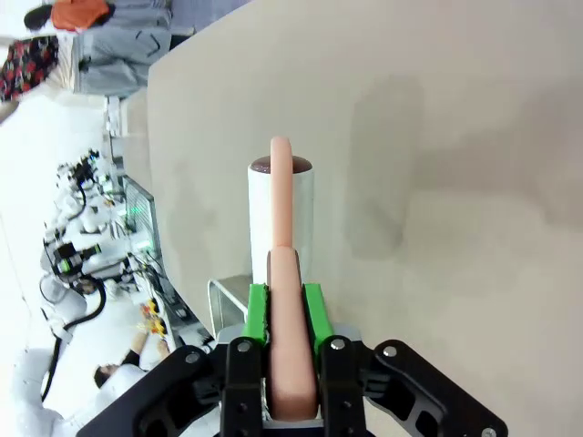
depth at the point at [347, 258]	0.293 m
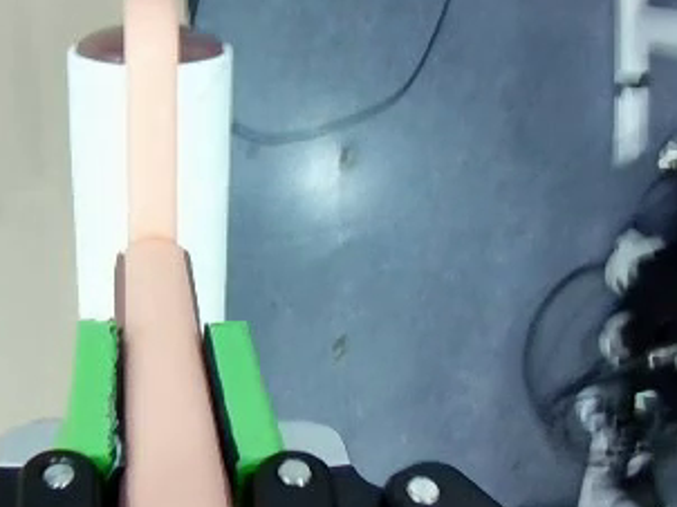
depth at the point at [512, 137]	1.427 m
